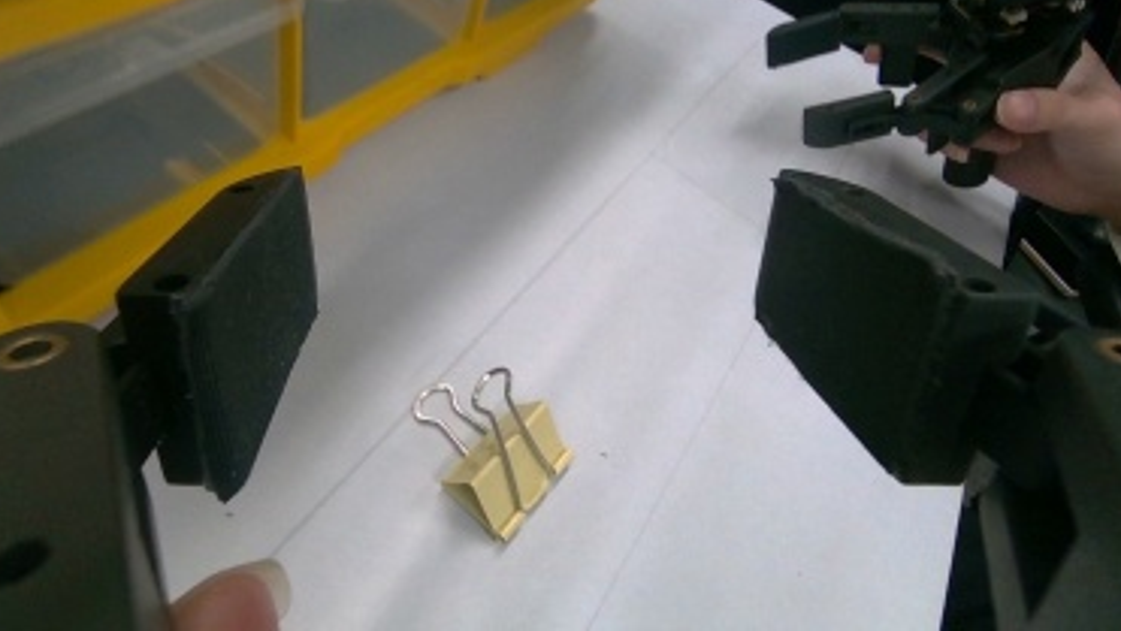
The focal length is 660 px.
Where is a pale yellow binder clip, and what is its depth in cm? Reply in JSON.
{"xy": [503, 475], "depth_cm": 21.9}
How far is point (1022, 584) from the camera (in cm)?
6.6
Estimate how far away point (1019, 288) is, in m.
0.073
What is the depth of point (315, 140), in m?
0.274
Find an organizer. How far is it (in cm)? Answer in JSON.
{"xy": [119, 55], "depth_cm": 17.1}
